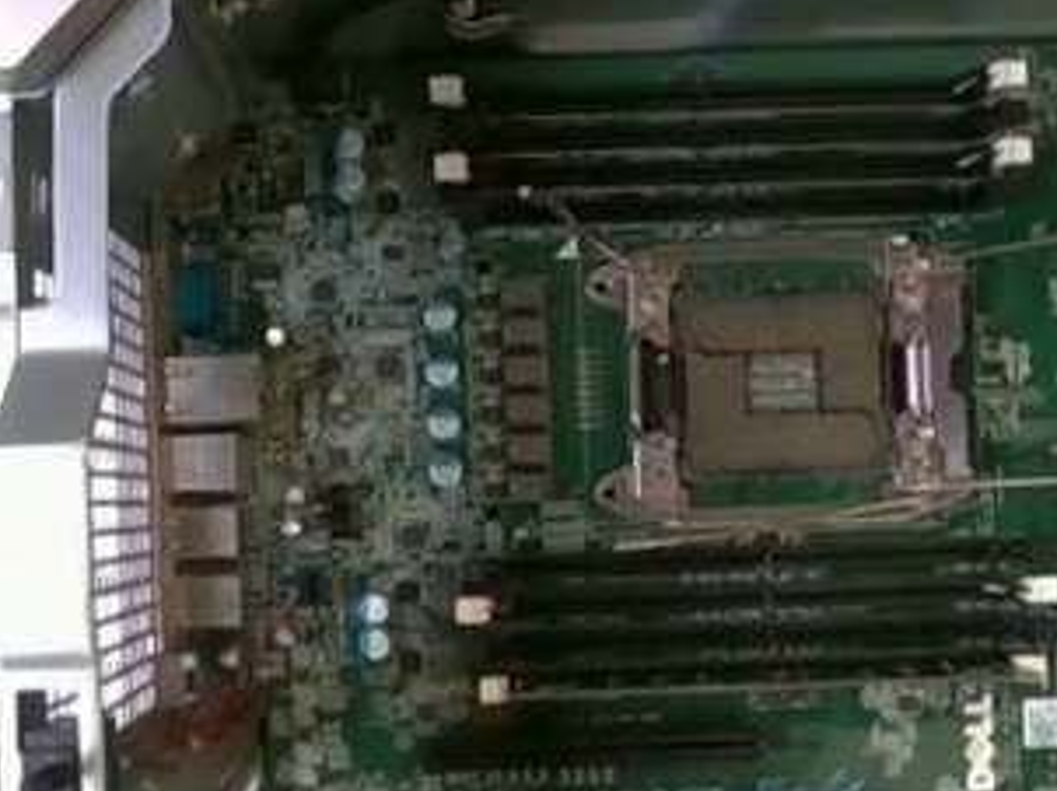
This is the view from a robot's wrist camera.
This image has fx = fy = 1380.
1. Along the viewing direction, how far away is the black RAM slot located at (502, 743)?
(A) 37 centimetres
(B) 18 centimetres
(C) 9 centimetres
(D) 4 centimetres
(A) 37 centimetres
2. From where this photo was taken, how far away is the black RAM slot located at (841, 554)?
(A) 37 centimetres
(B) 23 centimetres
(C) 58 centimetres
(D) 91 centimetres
(A) 37 centimetres
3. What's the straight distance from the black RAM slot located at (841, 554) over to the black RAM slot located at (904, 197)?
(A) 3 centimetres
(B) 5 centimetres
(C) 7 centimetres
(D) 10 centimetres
(D) 10 centimetres
